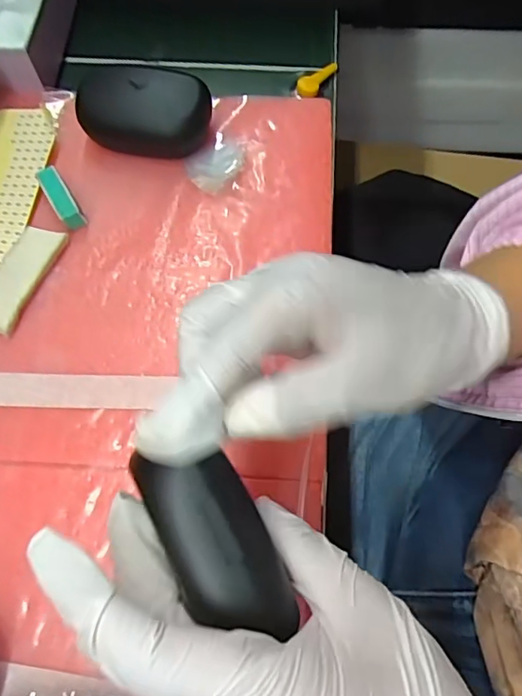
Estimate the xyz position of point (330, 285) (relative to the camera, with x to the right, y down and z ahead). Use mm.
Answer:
(24, -22, 183)

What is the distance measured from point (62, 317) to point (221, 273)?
0.097 metres

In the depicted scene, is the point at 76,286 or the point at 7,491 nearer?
the point at 7,491

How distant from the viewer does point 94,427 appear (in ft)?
0.932

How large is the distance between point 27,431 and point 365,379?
19.8 cm

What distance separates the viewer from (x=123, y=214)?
334 millimetres

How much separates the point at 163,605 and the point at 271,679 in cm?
4.2

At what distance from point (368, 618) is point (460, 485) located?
0.662 ft

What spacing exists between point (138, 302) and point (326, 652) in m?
0.219

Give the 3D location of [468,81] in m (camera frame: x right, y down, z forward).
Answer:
(0.345, -0.444, 0.866)

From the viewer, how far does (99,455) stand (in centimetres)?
27.9

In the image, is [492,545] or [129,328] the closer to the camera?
[492,545]

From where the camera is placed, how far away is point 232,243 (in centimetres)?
32.6

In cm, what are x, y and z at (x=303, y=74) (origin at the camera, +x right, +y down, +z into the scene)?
(3.1, -20.2, 38.4)

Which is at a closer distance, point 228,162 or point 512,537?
point 512,537

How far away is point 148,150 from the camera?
342 mm

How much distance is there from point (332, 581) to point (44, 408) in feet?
0.617

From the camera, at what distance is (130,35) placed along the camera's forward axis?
44.1cm

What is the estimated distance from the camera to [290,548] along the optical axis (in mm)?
186

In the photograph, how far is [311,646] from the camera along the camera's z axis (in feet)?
0.503

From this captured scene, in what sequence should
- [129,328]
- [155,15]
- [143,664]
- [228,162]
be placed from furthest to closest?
[155,15] > [228,162] > [129,328] > [143,664]

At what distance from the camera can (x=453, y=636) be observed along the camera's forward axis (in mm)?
290

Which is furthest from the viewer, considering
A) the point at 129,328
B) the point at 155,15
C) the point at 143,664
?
the point at 155,15
